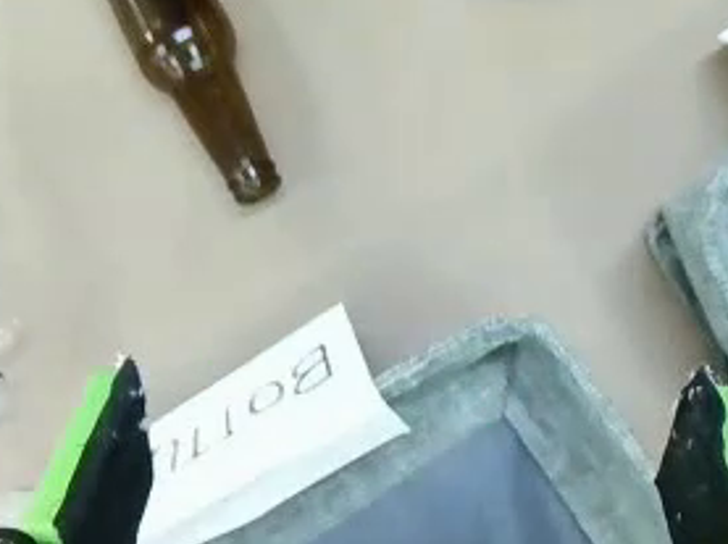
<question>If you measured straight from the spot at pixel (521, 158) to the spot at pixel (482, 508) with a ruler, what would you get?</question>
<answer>6.3 inches</answer>
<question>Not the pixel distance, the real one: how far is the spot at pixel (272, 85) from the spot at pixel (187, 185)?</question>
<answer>2.5 inches</answer>
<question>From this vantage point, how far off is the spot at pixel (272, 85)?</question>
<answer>17.9 inches</answer>
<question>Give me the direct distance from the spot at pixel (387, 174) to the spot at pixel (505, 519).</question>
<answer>6.5 inches</answer>
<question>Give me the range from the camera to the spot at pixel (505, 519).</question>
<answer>16.1 inches</answer>
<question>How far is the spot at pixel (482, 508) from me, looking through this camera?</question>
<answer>16.1 inches</answer>
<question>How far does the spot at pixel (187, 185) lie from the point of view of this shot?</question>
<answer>17.4 inches</answer>
